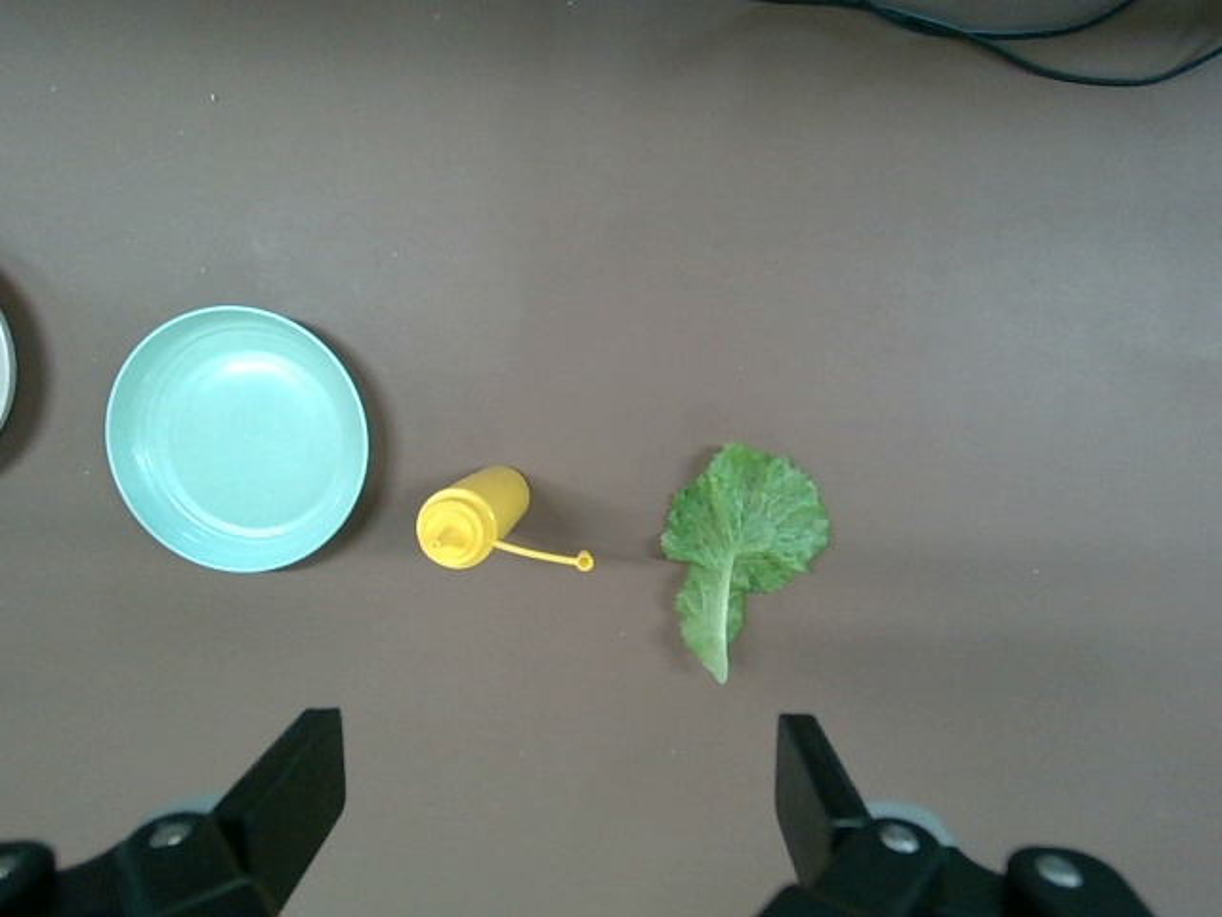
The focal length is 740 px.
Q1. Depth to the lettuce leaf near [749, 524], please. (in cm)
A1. 54.9 centimeters, roughly.

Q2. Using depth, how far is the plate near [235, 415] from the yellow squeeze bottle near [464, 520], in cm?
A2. 25.9 centimeters or so.

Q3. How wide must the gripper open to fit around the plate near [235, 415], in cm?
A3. My estimate is 19.7 centimeters.

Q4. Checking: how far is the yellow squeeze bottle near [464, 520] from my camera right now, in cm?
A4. It's roughly 41.9 centimeters from the lens.

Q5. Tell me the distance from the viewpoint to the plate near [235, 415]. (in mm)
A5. I'd say 562 millimeters.

